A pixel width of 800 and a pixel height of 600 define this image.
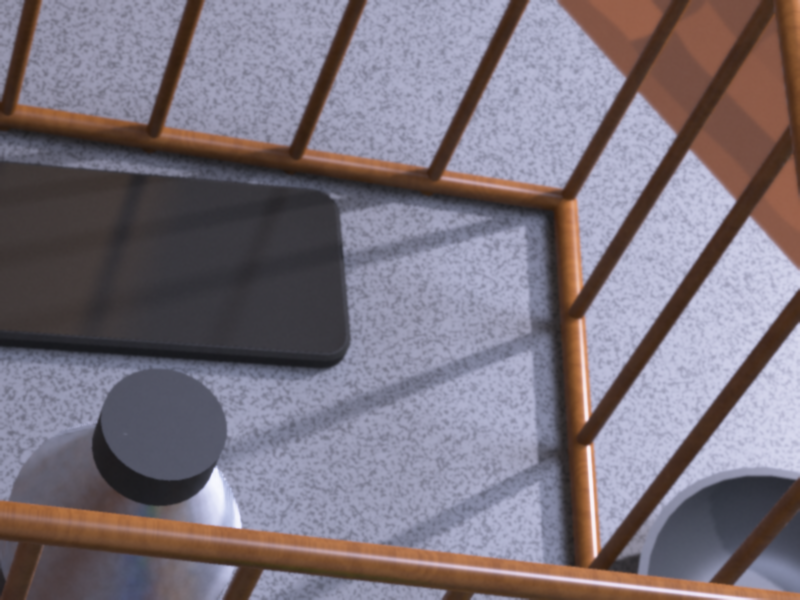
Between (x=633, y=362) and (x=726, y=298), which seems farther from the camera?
(x=726, y=298)

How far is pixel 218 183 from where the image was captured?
31.50 inches

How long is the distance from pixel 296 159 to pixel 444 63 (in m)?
0.083

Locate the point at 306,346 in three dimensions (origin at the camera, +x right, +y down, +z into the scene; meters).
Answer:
(-0.030, 0.015, 0.775)

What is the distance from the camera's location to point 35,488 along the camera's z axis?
588 mm

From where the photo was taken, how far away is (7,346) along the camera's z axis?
0.752m

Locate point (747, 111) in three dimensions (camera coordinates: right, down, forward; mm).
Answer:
(278, -151, 1918)

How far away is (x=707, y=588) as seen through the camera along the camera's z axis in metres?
0.548

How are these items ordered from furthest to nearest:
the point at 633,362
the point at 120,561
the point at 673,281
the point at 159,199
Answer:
the point at 673,281, the point at 159,199, the point at 633,362, the point at 120,561

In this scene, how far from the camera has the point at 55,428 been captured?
743mm

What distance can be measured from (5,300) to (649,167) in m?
0.247

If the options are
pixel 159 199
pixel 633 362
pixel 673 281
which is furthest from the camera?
pixel 673 281

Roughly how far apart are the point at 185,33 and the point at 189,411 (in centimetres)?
22.2

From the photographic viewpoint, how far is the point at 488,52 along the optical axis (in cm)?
76.9

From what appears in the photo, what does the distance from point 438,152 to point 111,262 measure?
12.0 cm

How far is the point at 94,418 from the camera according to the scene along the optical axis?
0.749 meters

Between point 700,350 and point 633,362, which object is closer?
point 633,362

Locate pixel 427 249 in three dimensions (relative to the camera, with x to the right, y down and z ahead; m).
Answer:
(0.009, -0.017, 0.820)

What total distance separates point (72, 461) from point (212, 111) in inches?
10.55

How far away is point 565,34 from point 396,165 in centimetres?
10.6

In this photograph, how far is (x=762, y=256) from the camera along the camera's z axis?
2.819ft

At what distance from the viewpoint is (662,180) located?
2.438ft
